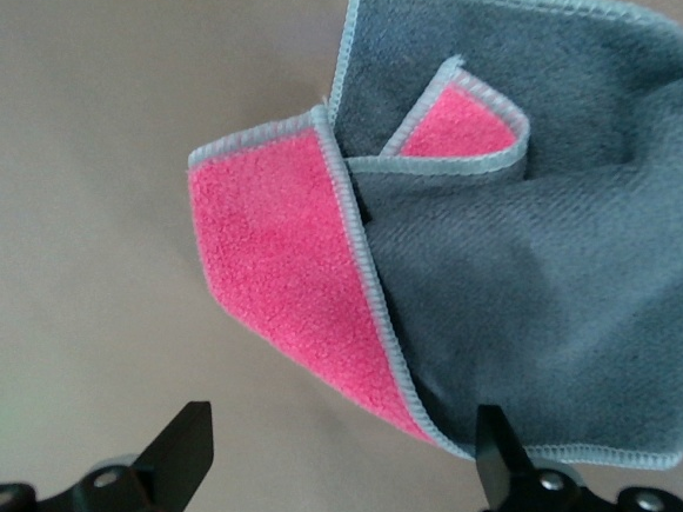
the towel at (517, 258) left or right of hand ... Right
